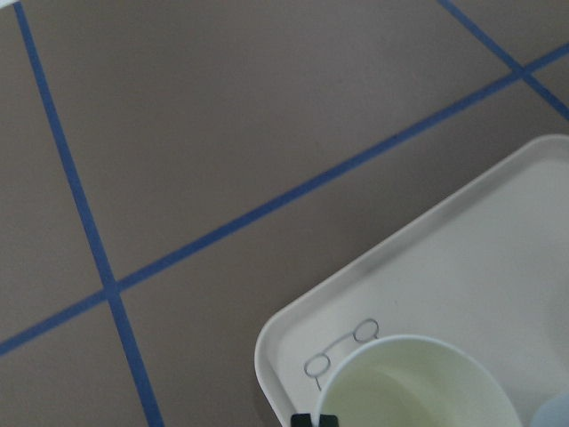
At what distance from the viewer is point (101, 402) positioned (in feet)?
0.943

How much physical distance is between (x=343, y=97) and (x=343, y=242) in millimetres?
145

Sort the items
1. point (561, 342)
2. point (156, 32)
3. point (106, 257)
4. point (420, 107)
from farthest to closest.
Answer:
1. point (156, 32)
2. point (420, 107)
3. point (106, 257)
4. point (561, 342)

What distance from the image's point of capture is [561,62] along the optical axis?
0.377m

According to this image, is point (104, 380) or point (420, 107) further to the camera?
point (420, 107)

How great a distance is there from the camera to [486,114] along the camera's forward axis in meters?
0.360

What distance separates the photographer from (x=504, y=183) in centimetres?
32.7

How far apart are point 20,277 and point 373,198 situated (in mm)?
294

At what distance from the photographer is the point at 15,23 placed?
0.480 meters

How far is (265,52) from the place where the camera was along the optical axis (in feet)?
1.372

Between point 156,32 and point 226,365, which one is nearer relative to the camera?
point 226,365

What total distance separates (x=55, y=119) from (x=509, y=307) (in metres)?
0.431

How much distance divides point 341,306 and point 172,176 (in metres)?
0.184

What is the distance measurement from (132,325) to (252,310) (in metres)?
0.091

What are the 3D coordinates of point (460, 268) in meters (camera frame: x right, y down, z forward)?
(0.128, 0.038, 0.301)

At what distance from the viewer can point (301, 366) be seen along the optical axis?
11.11 inches

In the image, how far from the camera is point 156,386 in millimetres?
288

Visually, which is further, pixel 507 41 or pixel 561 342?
pixel 507 41

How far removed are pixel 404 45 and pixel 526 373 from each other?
0.997 feet

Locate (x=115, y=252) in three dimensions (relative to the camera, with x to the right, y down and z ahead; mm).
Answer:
(-138, 30, 337)

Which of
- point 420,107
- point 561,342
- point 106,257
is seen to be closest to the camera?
point 561,342

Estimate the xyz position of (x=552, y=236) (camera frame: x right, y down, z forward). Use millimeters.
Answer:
(197, 15, 304)

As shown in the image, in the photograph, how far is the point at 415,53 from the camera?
0.398 metres
